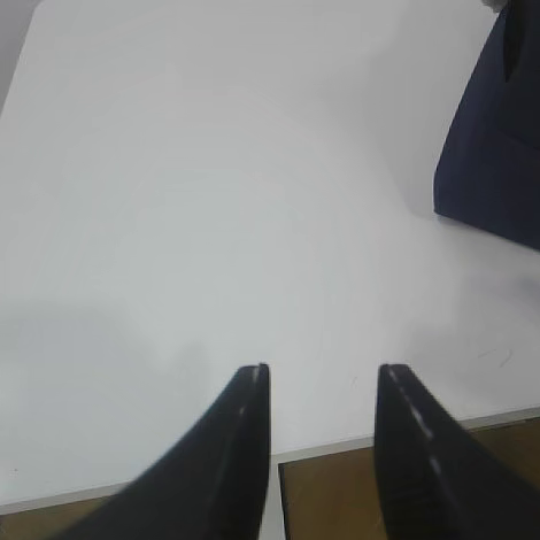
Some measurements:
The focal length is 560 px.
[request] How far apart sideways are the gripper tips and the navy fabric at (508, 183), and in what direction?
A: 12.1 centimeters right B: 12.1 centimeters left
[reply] A
